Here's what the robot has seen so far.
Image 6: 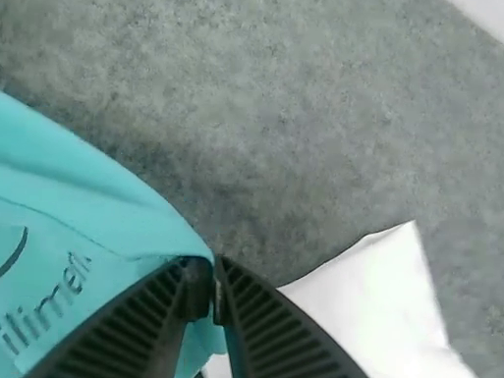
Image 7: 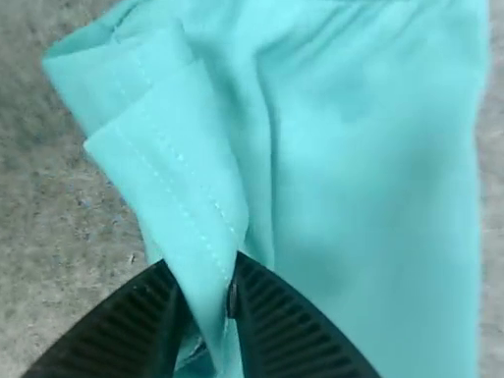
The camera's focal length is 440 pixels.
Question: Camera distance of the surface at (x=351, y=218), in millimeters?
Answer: 158

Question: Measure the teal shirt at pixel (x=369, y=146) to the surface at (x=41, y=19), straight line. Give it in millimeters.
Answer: 110

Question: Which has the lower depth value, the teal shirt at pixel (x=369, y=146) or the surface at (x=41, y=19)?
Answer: surface at (x=41, y=19)

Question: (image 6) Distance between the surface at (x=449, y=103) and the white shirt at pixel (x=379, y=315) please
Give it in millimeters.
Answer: 208

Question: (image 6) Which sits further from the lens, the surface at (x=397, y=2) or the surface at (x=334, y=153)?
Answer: surface at (x=397, y=2)

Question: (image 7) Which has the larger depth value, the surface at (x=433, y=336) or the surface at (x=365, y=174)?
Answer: surface at (x=433, y=336)

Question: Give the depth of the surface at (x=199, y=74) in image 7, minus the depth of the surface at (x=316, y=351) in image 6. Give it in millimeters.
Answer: 39

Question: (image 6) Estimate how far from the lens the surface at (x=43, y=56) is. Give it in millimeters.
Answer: 260

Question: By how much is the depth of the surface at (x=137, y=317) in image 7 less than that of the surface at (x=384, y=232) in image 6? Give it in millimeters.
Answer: 221

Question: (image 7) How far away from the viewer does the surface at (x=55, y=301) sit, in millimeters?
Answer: 157

